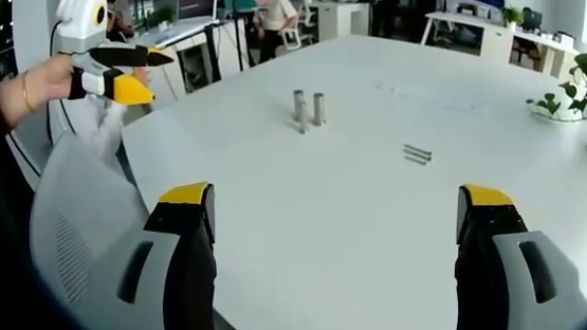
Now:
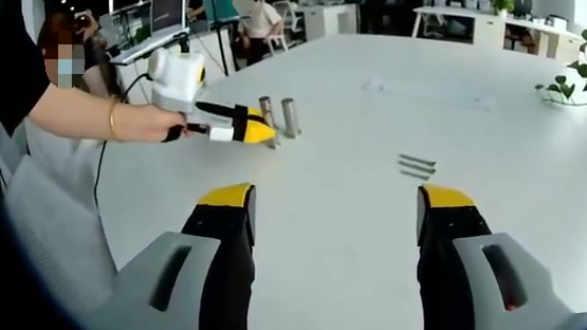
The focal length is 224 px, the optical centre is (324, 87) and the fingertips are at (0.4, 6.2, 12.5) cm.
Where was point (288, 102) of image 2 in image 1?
[319, 96]
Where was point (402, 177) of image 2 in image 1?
[406, 162]
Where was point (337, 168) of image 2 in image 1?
[356, 152]
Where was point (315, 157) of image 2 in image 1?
[337, 143]
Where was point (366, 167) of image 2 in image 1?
[378, 152]
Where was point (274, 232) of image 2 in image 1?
[298, 209]
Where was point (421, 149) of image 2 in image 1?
[422, 141]
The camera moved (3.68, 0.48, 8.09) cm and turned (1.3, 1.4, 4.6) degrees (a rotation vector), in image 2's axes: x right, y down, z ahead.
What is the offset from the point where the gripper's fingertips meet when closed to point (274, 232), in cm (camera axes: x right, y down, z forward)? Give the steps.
In image 1: (298, 209)
Lens distortion: too large to triangulate
Depth by eye: about 19.7 cm
Right of the camera: about -5.3 cm
Down from the camera: about 15.3 cm
From the fingertips = (right, down, depth) - fingertips = (-5.3, 15.3, 19.7) - (0.4, 6.2, 12.5) = (-5.7, 9.1, 7.2) cm
Between the fingers? no
